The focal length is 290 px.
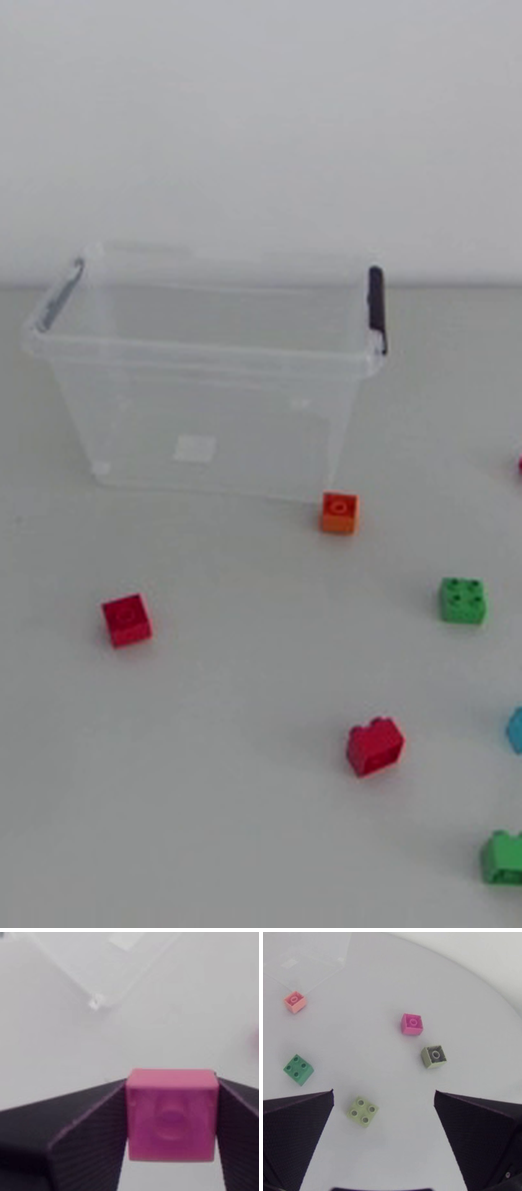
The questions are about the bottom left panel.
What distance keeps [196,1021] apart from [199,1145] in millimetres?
203

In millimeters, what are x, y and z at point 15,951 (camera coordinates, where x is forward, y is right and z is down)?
(421, -188, -167)

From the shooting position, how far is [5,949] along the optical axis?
0.43 m

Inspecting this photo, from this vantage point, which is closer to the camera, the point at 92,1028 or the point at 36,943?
the point at 36,943

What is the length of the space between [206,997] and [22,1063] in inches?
9.01

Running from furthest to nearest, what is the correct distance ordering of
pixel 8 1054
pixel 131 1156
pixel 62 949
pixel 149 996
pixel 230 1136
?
pixel 8 1054 → pixel 149 996 → pixel 62 949 → pixel 131 1156 → pixel 230 1136

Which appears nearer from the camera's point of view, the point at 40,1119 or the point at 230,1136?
the point at 40,1119

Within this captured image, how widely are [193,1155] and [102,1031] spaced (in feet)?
0.77

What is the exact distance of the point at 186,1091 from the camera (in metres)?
0.09

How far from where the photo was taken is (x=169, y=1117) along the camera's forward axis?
0.10m

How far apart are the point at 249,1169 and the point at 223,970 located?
26.6 cm

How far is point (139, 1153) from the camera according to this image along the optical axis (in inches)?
3.97

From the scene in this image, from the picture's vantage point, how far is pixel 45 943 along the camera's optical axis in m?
0.19

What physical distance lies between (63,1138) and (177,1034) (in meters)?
0.24

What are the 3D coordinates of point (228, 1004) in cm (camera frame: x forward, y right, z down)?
(27.5, 9.9, -5.6)

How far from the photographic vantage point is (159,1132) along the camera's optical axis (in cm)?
9.8

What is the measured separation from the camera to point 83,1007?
0.33 metres

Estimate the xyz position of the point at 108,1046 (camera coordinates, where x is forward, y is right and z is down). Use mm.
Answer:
(307, -22, -15)

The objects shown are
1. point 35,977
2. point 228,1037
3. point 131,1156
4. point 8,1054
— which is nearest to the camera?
point 131,1156

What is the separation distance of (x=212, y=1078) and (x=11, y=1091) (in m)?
0.30

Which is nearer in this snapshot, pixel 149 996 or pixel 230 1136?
pixel 230 1136

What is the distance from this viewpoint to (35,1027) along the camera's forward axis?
13.83 inches

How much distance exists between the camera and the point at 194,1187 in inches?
9.30
